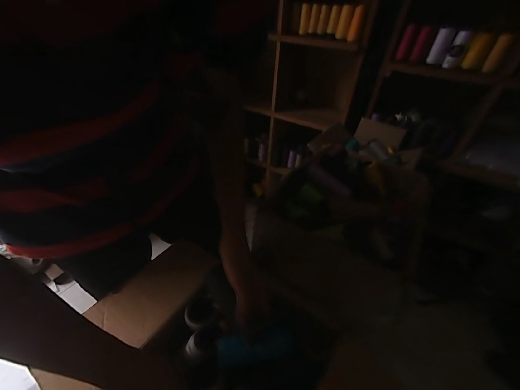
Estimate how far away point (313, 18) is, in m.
0.909
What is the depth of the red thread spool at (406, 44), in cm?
76.6
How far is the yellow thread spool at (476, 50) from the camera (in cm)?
67.4
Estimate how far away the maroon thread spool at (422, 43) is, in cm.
74.3
